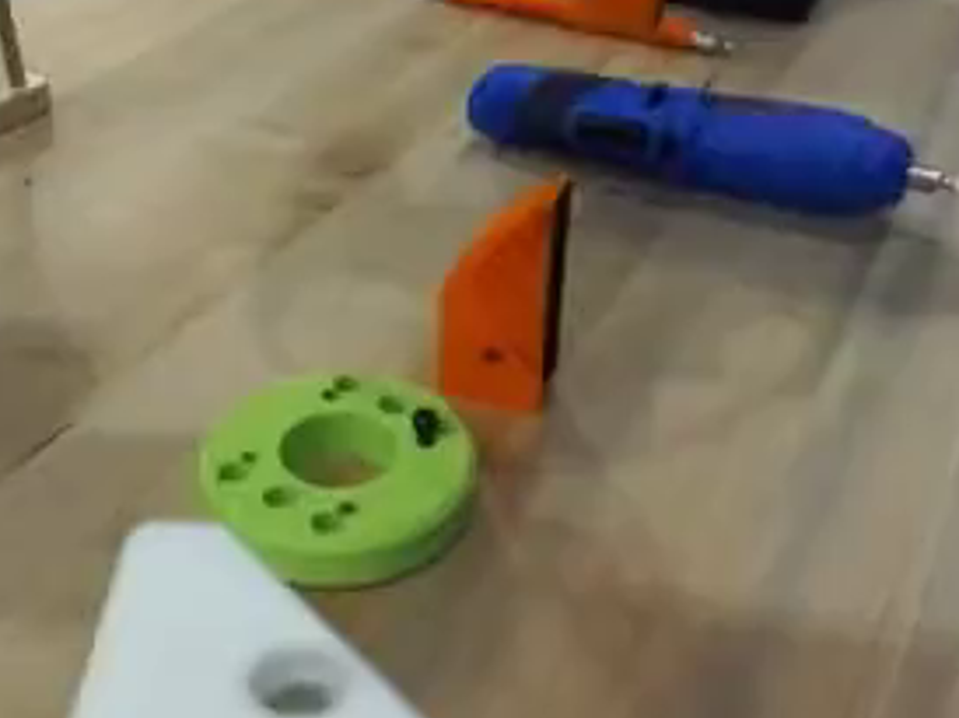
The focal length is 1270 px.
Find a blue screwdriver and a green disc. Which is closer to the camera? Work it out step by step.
Blue screwdriver: at (810, 159), depth ≈ 56.3 cm
Green disc: at (337, 457), depth ≈ 42.7 cm
Comparison: 42.7 < 56.3
Closer: green disc
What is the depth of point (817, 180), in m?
0.565
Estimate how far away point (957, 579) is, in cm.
40.0
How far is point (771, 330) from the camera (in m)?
0.507
